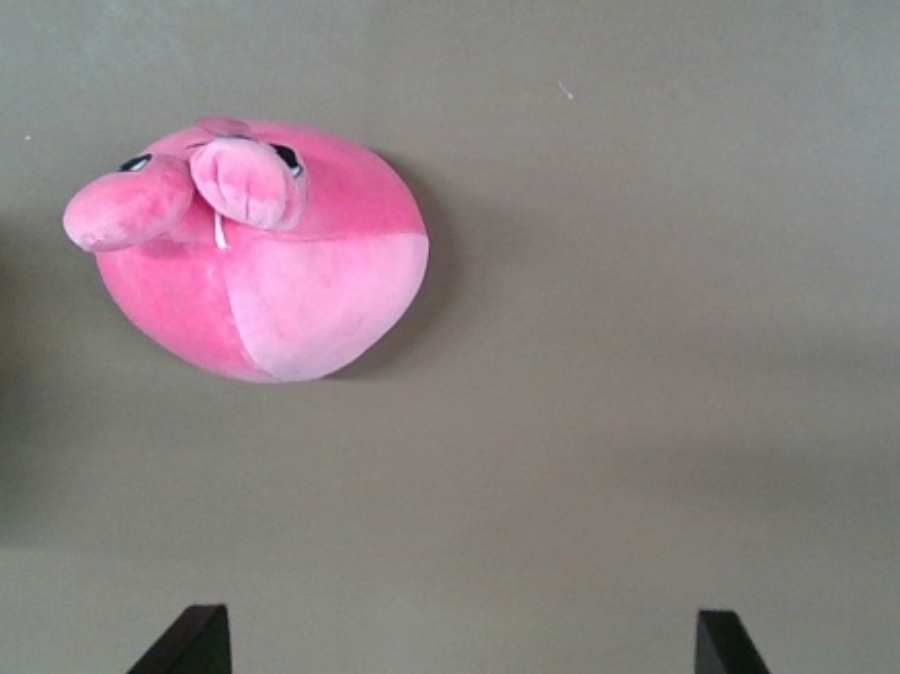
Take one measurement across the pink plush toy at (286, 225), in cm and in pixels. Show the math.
Real span: about 16.9 cm
Edges: (139, 328), (381, 159)
Apparent span = sqrt((381 - 139)^2 + (328 - 159)^2) = 295 px
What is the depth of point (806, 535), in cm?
59.8
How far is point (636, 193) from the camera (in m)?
0.536
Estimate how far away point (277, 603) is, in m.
0.608
